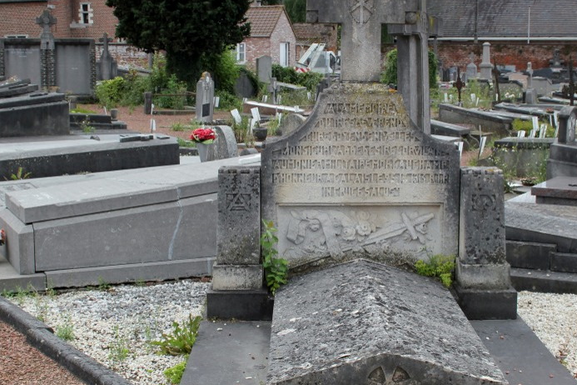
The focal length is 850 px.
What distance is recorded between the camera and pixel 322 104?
5.75 meters

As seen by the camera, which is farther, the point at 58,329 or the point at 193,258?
the point at 193,258

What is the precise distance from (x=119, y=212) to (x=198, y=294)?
992 mm

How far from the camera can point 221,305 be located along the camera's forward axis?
5658 mm

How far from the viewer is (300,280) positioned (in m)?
5.69

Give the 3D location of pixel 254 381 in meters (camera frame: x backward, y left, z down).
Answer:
(-4.59, 0.18, 1.02)

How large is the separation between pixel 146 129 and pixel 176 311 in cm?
1407

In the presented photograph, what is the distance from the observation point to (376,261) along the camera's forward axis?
5813 millimetres

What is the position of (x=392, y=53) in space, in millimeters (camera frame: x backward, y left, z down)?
(-24668, -3043, -4053)

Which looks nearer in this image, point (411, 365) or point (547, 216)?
point (411, 365)

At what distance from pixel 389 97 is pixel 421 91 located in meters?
4.59

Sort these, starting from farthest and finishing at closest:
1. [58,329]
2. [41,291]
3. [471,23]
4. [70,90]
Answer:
[471,23], [70,90], [41,291], [58,329]

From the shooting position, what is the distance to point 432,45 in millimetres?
41788

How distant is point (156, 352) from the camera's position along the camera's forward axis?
17.6 feet

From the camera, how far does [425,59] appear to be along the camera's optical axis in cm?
1048

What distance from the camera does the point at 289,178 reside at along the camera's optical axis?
5774 mm

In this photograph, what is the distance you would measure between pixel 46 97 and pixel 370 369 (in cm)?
1420

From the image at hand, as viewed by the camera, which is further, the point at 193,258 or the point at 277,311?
the point at 193,258

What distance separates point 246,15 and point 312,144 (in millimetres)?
37825

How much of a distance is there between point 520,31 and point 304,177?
42688 mm

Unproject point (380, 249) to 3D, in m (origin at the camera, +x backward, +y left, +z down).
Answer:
(-5.83, -0.64, 0.39)

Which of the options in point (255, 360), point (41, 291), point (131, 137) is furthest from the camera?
point (131, 137)

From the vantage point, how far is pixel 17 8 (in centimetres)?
4832
